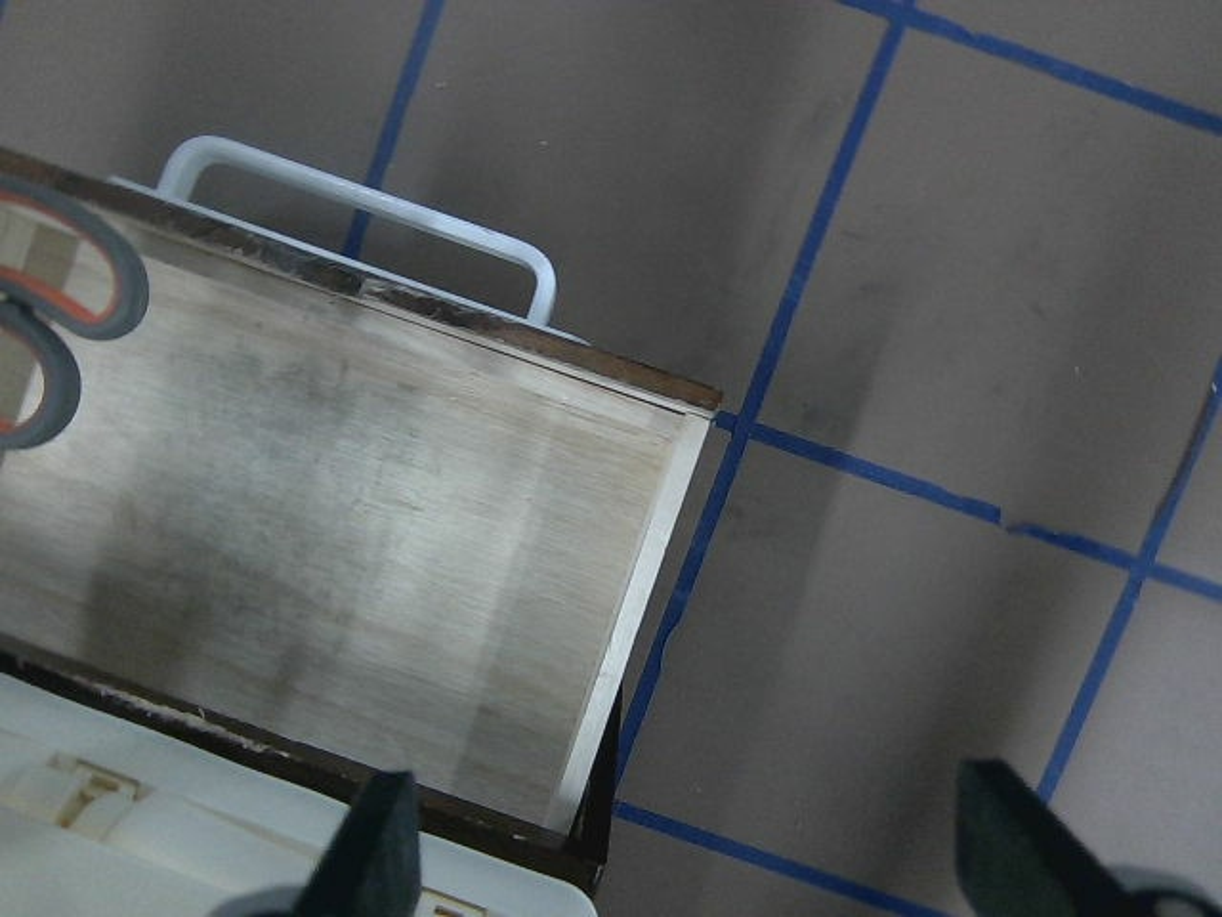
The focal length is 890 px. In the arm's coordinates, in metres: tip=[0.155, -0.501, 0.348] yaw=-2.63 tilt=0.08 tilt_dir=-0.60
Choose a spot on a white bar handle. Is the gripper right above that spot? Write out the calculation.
White bar handle: pixel (197, 153)
Spot straight below the gripper: (663, 541)
Gap right in the picture ≈ -0.185 m
Gap up in the picture ≈ 0.179 m
Picture right, in the arm's axes = (cos(yaw), sin(yaw)) = (cos(-2.63), sin(-2.63)) = (-0.872, -0.490)
Picture up, in the arm's axes = (-sin(yaw), cos(yaw)) = (0.490, -0.872)
Move = gap right × picture right + gap up × picture up = -0.185 × (-0.872, -0.490) + 0.179 × (0.490, -0.872) = (0.249, -0.065) m
Goal = tip + move = (0.155, -0.501) + (0.249, -0.065) = (0.404, -0.566) m
Length of the move = √(0.249² + (-0.065)²) = 0.257 m
Lined up (within 0.02 m)? 0.257 ≥ 0.02, so no
